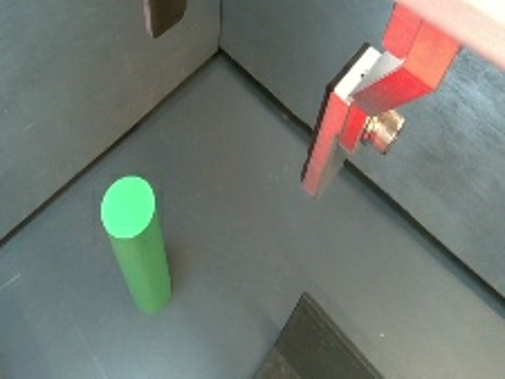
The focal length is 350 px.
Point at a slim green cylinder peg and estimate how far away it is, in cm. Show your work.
Pixel: (129, 214)
Edge pixels: (112, 250), (163, 240)
Apparent span = sqrt((163 - 112)^2 + (250 - 240)^2) = 52 px
Physical span ≈ 3.2 cm
Distance = focal length * physical span / apparent span = 350 * 3.2 / 52 = 21.5 cm
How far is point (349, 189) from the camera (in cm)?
33.2
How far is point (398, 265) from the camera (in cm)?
29.8
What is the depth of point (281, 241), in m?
0.309
